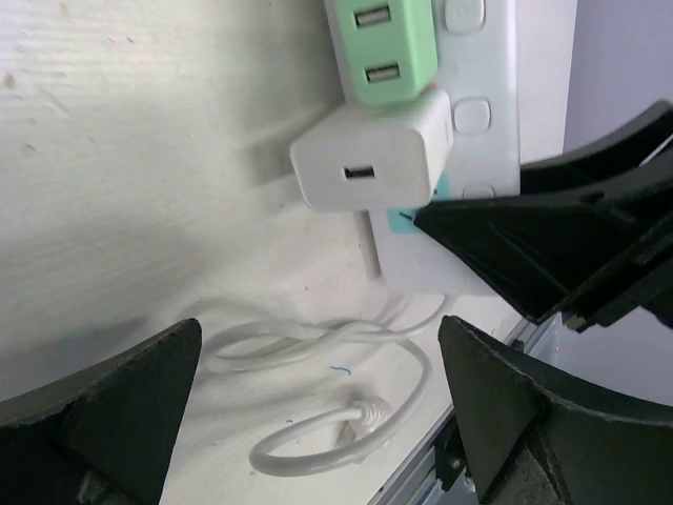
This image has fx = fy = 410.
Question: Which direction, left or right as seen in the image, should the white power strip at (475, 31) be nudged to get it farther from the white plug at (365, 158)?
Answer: right

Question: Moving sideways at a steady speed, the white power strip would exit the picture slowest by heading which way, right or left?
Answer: left

